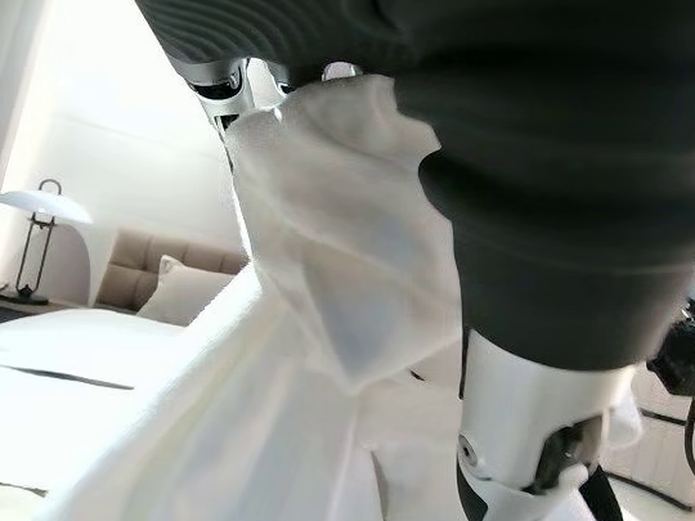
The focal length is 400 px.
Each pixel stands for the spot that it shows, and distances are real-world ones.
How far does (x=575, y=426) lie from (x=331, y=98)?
0.082 meters

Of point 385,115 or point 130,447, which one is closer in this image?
point 385,115

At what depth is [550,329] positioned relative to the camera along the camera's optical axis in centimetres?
6.3

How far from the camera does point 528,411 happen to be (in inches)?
2.77

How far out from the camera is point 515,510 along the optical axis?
82 mm

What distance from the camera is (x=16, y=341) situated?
1.007 meters

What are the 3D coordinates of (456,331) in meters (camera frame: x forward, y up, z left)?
(0.097, -0.017, -0.026)

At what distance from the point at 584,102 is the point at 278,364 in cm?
10.5

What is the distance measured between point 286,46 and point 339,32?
0.013m

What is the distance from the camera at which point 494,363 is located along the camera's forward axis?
0.234 ft

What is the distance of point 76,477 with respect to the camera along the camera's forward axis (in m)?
0.129

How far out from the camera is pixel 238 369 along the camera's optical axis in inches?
4.89

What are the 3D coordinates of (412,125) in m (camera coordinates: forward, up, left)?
(0.085, 0.028, -0.013)

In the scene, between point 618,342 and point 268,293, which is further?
point 268,293

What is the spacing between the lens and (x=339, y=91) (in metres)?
0.092

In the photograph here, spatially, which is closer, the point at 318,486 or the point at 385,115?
the point at 385,115
